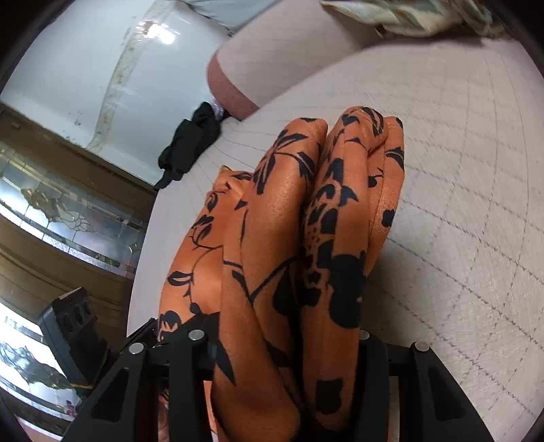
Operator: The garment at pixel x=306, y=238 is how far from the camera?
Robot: ~0.073 meters
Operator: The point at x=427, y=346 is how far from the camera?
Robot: ~0.061 meters
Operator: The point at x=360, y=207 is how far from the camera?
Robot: ~0.067 meters
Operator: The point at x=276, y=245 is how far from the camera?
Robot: ~0.070 meters
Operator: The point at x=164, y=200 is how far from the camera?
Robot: ~0.718 meters
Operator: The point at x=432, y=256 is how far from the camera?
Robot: ~0.092 meters
